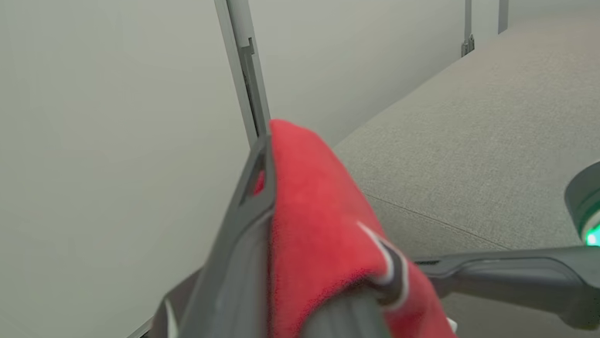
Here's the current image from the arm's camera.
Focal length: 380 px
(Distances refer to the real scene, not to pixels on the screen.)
d(point column 504, row 103, point column 504, row 35) = 0.420m.
d(point column 223, row 87, point column 247, row 75) = 0.069m.
d(point column 32, row 26, point column 102, row 100) = 0.135m.
farther from camera (point column 32, row 26 vs point column 223, row 87) = Point column 223, row 87.
camera range to point column 247, row 75 = 0.754m.
